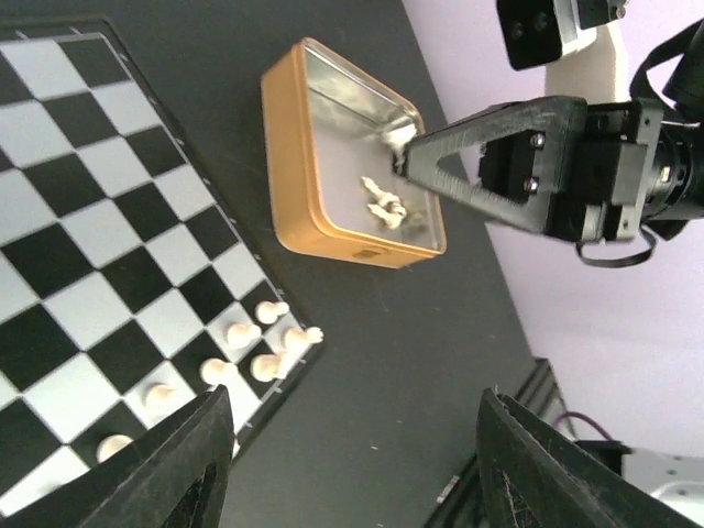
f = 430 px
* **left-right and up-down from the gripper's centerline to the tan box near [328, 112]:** Left by 34 millimeters and up by 22 millimeters
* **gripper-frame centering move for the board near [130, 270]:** Left by 133 millimeters and down by 38 millimeters
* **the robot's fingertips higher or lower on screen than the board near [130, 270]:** Lower
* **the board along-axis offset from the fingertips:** 151 millimeters
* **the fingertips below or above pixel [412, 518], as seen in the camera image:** Above
